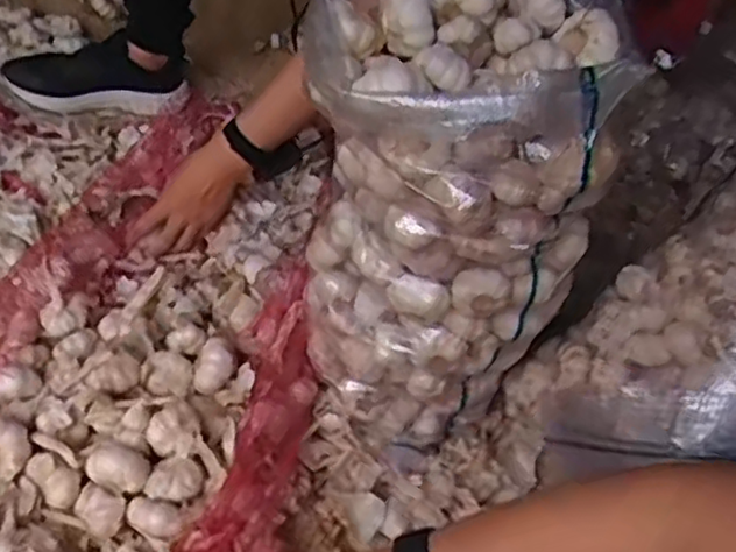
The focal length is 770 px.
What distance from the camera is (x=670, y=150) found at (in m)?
1.615

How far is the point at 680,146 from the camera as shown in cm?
160.2

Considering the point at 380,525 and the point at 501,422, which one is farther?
the point at 501,422

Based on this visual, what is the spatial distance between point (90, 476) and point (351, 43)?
19.15 inches

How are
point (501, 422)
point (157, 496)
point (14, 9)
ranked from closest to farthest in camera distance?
1. point (157, 496)
2. point (501, 422)
3. point (14, 9)

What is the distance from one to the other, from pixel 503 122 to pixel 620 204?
0.925 m

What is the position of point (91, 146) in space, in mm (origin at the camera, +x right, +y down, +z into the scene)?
(-415, -195, 1163)

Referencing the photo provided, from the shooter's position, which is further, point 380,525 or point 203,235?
point 203,235

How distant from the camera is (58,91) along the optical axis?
4.319 feet

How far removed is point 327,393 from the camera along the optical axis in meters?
0.927

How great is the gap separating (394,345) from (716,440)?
33.8 centimetres

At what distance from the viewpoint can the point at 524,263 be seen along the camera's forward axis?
0.765m

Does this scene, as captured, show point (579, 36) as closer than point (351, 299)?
Yes

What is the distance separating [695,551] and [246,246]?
0.724 m

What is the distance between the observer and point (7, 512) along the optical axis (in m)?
0.737

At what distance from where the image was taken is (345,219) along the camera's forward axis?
0.772m

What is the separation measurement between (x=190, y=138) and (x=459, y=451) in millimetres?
607

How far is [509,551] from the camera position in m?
0.428

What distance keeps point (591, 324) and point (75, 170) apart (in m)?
0.751

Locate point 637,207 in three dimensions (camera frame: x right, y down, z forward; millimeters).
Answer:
(534, -135, 1501)

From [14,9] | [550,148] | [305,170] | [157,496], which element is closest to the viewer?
[550,148]

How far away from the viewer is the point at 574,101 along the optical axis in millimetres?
624

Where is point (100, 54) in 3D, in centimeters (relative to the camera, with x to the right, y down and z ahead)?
(-46.2, -38.5, 133.5)
